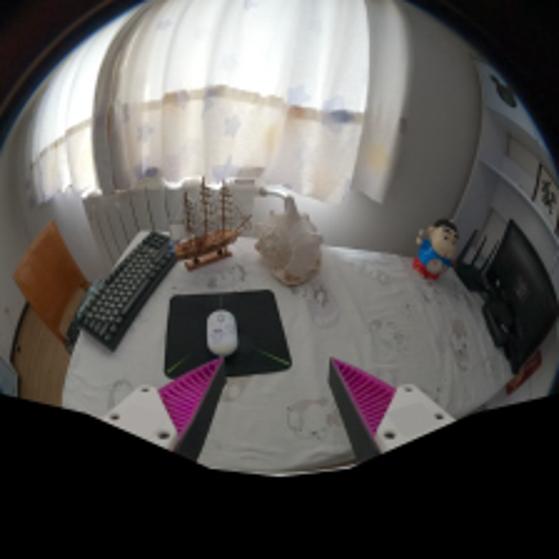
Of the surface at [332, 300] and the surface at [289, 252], the surface at [289, 252] is higher.
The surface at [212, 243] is 66 mm above the table.
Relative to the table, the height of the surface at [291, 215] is 146 mm.
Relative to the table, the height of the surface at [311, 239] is 119 mm.
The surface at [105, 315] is 42 mm above the table.
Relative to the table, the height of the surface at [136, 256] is 45 mm.
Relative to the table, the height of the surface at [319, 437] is 0 mm.
